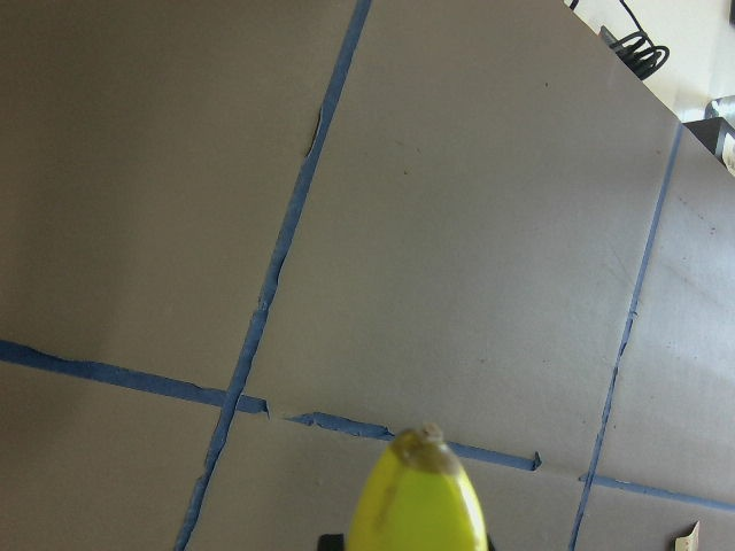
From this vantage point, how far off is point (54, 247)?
27.2 centimetres.
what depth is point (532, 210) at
46.8 centimetres.
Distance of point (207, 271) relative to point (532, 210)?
28.9 centimetres.
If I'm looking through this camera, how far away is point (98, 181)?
28.1 centimetres.
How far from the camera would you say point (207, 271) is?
31.6 centimetres.
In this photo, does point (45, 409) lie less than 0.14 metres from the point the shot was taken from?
No.
